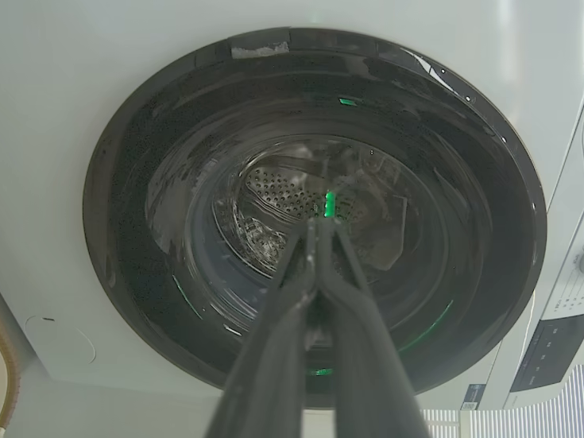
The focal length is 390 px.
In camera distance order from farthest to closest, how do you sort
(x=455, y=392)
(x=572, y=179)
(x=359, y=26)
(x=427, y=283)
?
(x=455, y=392) → (x=427, y=283) → (x=572, y=179) → (x=359, y=26)

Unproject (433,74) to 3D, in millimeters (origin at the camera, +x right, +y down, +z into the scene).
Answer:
(115, -118, 305)

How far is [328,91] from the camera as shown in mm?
333

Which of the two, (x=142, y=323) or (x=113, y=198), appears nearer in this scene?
(x=113, y=198)

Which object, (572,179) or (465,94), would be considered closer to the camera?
(465,94)

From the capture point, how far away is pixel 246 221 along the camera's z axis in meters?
0.498

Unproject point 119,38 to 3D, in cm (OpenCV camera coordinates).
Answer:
(-15.4, -16.2, 35.5)

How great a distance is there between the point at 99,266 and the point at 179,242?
9.4 cm

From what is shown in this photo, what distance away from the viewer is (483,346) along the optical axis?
18.01 inches

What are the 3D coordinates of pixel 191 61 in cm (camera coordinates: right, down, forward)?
(-8.3, -13.1, 32.8)

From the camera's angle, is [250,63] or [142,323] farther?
[142,323]

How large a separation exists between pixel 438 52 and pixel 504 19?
0.057 metres

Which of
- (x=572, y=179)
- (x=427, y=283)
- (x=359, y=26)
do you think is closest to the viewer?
(x=359, y=26)

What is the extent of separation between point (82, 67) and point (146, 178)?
11.8 cm

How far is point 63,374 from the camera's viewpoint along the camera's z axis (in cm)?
68.7

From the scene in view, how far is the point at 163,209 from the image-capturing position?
1.429 ft

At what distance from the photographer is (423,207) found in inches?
16.48

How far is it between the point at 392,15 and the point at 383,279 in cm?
31.3

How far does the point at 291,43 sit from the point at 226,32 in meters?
0.064

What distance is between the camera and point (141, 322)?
506 millimetres

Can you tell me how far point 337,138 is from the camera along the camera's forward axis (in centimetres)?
38.3

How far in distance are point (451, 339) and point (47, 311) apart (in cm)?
56.8

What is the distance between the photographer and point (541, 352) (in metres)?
0.537
